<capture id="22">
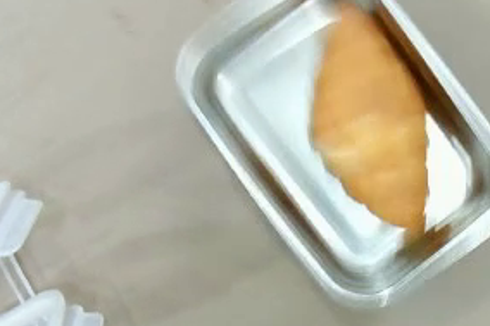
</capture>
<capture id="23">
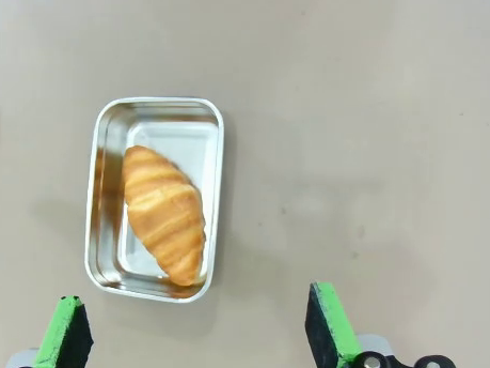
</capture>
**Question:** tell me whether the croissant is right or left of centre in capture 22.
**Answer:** Right.

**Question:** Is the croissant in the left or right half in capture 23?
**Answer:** Left.

